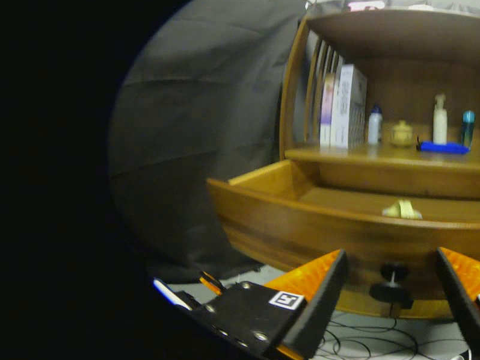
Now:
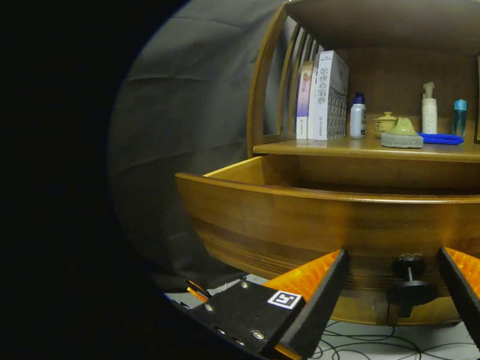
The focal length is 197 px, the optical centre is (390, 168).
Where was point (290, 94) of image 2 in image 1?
[315, 104]
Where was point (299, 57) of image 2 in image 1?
[322, 69]
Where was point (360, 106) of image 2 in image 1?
[377, 117]
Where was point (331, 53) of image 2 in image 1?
[351, 68]
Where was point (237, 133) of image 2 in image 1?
[261, 134]
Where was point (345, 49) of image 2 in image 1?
[363, 60]
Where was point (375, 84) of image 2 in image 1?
[391, 93]
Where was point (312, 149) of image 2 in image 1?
[334, 157]
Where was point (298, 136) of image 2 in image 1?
[322, 142]
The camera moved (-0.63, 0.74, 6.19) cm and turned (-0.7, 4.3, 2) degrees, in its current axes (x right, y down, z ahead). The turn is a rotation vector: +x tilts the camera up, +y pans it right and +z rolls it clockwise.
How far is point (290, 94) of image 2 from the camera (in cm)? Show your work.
In image 1: (315, 104)
Lens distortion: too large to triangulate
Depth by eye ≈ 40.8 cm
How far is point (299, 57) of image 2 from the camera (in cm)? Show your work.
In image 1: (322, 69)
Lens distortion: too large to triangulate
Depth by eye ≈ 39.3 cm
